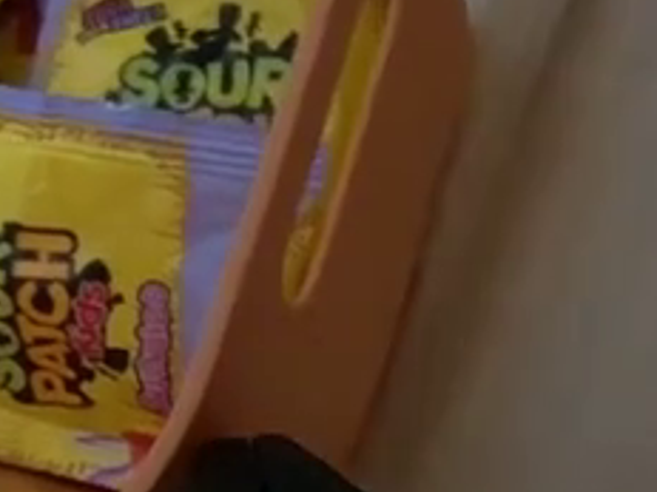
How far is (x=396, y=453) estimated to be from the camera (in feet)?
0.555

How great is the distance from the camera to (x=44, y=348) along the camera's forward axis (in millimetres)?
141

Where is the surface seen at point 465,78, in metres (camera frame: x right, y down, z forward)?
(0.023, -0.030, 0.177)

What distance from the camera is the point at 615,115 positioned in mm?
173

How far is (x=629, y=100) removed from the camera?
173mm

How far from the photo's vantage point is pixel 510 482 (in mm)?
161

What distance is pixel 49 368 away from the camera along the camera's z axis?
142 mm

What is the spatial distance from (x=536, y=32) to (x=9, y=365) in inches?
4.46

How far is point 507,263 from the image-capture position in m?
0.172

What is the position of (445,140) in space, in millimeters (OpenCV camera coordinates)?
(20, -19, 175)

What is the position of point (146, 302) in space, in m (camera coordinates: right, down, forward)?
(-0.028, 0.009, 0.137)

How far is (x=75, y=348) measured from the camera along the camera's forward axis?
140 mm

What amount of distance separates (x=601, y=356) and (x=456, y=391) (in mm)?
24

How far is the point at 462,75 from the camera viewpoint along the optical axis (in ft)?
0.569

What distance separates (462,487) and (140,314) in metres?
0.065

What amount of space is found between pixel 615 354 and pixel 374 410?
0.137 feet
